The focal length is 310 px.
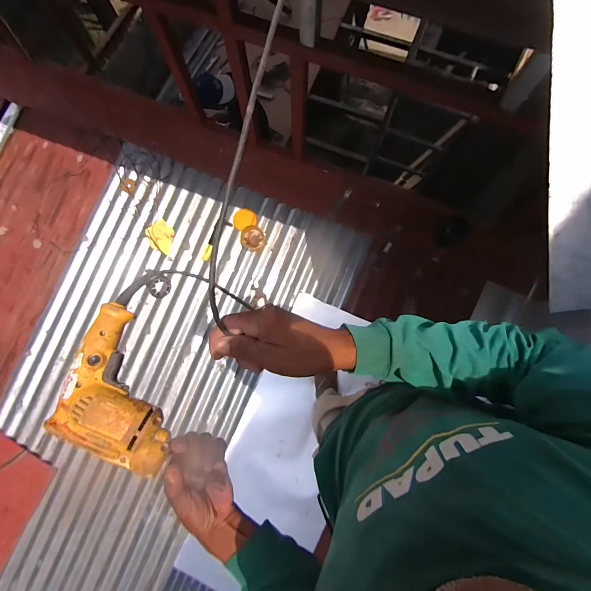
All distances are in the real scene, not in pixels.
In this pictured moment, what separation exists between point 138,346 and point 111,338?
1.359 m

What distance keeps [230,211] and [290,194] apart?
329 mm

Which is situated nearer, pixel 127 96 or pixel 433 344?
pixel 433 344

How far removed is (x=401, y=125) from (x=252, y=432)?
2330 millimetres

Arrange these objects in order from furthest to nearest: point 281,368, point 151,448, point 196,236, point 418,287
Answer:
point 196,236 > point 418,287 > point 151,448 > point 281,368

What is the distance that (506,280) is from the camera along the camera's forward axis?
1396 mm

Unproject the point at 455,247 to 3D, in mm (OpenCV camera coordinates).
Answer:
(768, -229, 1499)

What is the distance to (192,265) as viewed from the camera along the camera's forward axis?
1.666 meters

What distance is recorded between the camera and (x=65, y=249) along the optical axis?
5.647ft

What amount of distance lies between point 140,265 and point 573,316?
187.2cm

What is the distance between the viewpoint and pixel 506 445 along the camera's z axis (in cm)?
23.8

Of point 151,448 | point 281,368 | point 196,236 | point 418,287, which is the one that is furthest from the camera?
point 196,236

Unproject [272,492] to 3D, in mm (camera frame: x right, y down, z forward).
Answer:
(-106, 922, 1464)

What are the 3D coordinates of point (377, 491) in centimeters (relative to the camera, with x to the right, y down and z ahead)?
(7.6, 18.0, 28.7)

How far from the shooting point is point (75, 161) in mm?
1802

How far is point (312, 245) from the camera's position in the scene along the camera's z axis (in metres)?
1.604

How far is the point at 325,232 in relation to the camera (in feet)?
5.178

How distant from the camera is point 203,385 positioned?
160.8 cm

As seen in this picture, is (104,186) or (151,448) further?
(104,186)

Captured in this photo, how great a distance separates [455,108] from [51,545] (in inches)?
134.34

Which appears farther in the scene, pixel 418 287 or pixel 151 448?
pixel 418 287

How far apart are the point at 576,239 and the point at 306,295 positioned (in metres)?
1.224

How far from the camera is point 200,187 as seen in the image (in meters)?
1.727
